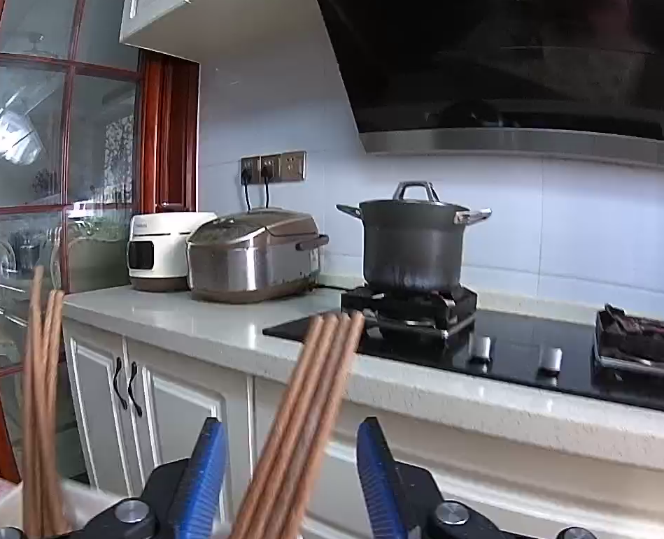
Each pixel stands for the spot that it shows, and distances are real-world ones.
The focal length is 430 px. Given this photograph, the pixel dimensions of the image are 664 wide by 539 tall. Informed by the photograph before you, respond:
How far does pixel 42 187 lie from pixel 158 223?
0.472 m

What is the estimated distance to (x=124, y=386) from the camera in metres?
0.883

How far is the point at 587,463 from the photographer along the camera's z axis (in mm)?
388

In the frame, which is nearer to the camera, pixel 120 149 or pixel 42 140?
pixel 42 140

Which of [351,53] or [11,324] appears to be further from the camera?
[11,324]

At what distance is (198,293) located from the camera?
1.004 meters

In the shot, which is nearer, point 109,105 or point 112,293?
point 112,293

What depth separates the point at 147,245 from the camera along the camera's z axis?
1.104 m

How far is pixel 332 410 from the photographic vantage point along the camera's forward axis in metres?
0.165

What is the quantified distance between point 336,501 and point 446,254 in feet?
1.470

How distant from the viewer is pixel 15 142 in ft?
3.391

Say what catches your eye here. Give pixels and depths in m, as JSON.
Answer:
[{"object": "chopsticks", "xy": [287, 458], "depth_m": 0.159}]

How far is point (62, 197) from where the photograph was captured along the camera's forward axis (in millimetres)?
1211

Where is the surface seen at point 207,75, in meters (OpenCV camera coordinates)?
(-0.444, -0.742, 1.463)

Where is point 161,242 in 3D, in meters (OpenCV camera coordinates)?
(-0.455, -0.082, 1.099)

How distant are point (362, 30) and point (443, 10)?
0.192 m

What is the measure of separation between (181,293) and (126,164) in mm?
651

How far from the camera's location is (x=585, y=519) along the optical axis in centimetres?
39.0
